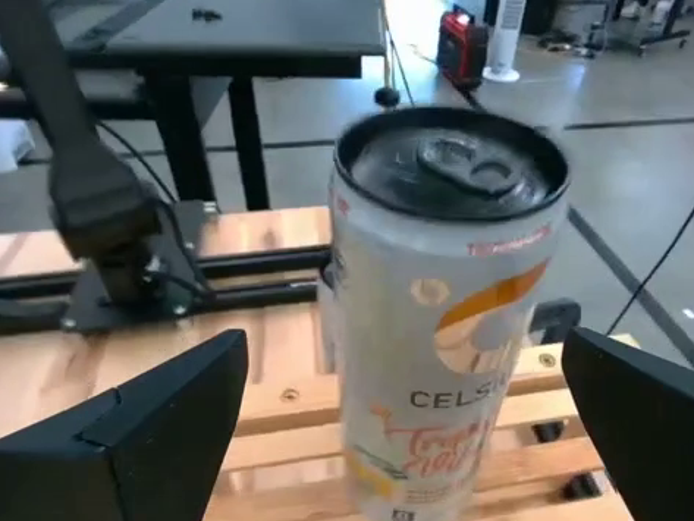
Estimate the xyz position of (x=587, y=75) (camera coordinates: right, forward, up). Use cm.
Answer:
(180.6, 346.1, 138.6)

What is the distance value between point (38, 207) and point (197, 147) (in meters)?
1.655

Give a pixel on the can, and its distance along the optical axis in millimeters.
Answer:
[443,291], 102 millimeters

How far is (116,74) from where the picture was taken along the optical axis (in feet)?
2.911

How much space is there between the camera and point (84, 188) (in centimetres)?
39.6

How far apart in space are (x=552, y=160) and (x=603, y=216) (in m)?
2.310

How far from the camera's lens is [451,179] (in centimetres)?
10.4

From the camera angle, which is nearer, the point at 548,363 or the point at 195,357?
the point at 195,357

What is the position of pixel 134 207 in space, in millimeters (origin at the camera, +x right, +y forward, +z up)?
(-185, 417, 46)

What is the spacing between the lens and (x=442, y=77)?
339.3cm

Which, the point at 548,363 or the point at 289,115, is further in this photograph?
the point at 289,115

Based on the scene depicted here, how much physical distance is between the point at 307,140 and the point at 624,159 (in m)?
1.751

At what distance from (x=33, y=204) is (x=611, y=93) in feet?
11.615

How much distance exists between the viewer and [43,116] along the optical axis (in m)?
0.366

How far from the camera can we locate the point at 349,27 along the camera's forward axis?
0.836m

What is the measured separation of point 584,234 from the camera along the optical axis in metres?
2.008

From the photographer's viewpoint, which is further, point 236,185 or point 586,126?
point 586,126

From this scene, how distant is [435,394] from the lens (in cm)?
12.3
